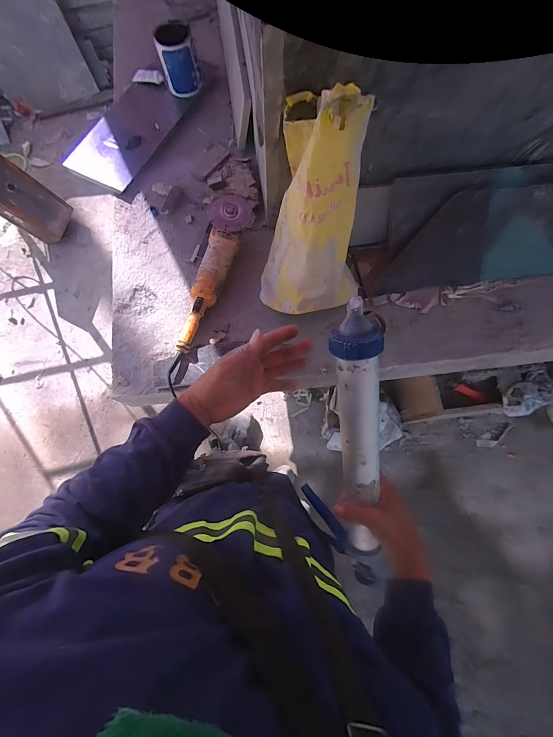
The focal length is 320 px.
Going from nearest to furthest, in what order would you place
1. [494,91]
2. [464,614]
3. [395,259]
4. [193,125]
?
[494,91] → [395,259] → [193,125] → [464,614]

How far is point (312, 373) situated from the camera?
2.402 feet

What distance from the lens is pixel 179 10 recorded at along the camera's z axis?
3.526 ft

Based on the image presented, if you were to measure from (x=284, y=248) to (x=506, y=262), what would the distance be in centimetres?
57.5

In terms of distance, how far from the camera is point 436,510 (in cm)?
137.7

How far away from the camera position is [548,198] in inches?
28.90

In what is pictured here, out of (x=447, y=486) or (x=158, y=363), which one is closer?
(x=158, y=363)

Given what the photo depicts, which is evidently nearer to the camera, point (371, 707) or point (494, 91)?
point (371, 707)

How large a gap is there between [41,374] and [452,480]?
1.971 metres

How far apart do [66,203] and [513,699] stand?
309.0 cm

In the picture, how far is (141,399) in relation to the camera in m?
0.729

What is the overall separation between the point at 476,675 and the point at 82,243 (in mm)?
2705

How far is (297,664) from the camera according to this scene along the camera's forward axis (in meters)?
0.206

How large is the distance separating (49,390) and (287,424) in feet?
3.741

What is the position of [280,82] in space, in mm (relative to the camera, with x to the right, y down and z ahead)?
(6, -455, 501)

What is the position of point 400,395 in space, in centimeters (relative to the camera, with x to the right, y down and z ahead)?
(54.0, 11.7, 137.1)

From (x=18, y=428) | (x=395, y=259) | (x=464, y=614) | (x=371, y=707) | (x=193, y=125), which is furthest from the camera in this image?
(x=18, y=428)

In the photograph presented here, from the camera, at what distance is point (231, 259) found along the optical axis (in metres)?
0.770

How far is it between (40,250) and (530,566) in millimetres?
2753

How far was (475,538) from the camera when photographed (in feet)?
4.390

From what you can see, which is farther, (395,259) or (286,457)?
(286,457)

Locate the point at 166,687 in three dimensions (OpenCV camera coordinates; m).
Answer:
(-0.055, 0.161, 0.159)

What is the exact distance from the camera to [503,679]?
4.247 feet
